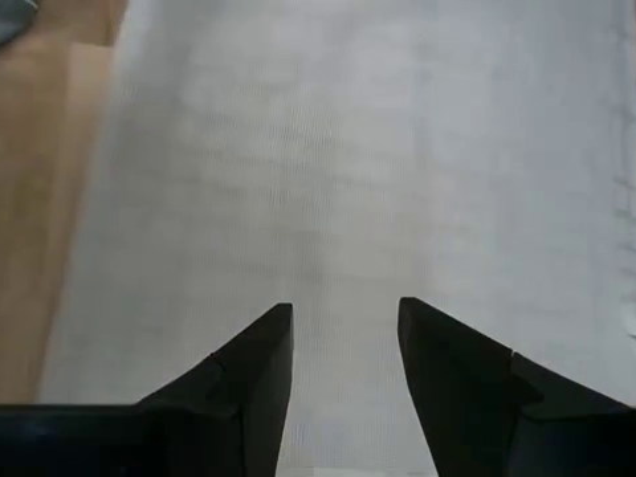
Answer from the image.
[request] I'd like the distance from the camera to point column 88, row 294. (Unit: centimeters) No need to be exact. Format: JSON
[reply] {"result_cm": 21}
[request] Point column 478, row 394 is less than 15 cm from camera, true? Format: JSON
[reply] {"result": true}
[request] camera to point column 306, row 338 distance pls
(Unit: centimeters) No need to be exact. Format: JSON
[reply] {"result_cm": 23}
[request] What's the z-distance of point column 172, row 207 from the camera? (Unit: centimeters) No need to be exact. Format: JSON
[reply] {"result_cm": 23}
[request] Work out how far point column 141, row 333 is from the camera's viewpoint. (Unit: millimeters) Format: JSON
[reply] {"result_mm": 209}
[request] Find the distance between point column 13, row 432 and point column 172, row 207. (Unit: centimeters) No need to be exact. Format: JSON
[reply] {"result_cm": 20}
